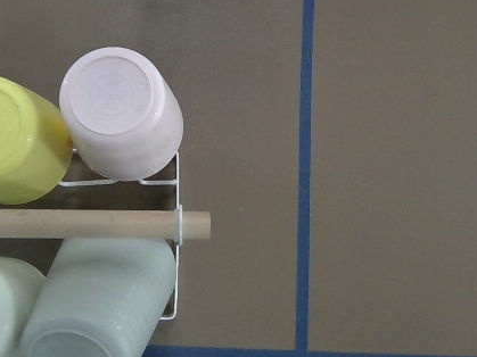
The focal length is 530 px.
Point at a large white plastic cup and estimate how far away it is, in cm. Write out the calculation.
Location: (107, 289)
Edges: (43, 289), (149, 338)
Apparent span = sqrt((149 - 43)**2 + (338 - 289)**2) = 117 px
Real span ~ 6.1 cm
Depth = focal length * real span / apparent span = 530 * 6.1 / 117 = 27.6 cm
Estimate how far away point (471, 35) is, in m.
0.479
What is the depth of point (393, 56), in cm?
46.9
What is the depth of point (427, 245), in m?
0.438
